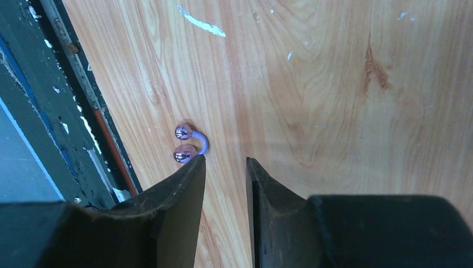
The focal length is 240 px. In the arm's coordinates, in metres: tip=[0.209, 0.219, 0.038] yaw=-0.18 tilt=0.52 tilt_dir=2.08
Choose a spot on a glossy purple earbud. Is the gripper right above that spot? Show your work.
Glossy purple earbud: at (186, 152)
Going straight down, the gripper lands at: (239, 141)
Offset right in the image ~ -0.040 m
Offset up in the image ~ -0.012 m
Image right, in the arm's axes = (cos(yaw), sin(yaw)) = (cos(-0.18), sin(-0.18)) = (0.984, -0.179)
Image up, in the arm's axes = (-sin(yaw), cos(yaw)) = (0.179, 0.984)
Move = offset right * image right + offset up * image up = -0.040 * (0.984, -0.179) + (-0.012) * (0.179, 0.984) = (-0.042, -0.005) m
Target = tip + move = (0.209, 0.219) + (-0.042, -0.005) = (0.167, 0.214) m
Length of the move = sqrt((-0.042)**2 + (-0.005)**2) = 0.042 m
Lined up (within 0.02 m)? 0.042 >= 0.02, so no
